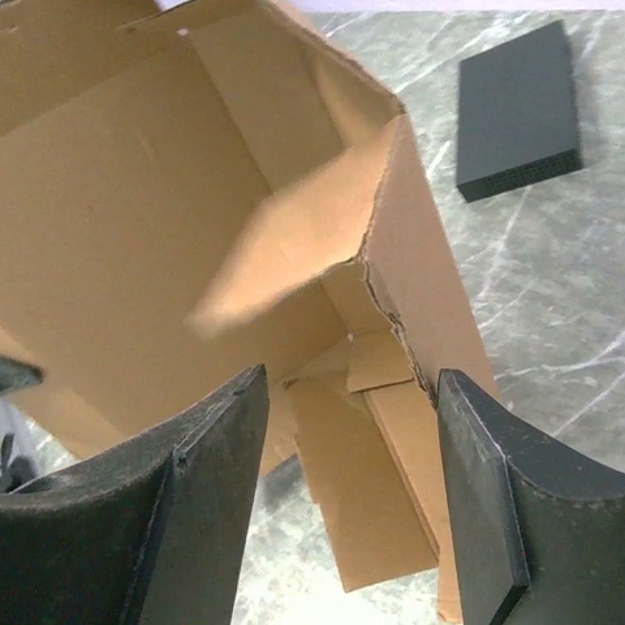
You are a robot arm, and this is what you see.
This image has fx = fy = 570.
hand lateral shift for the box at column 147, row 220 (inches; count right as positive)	-5.0
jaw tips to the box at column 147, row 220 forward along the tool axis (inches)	6.7
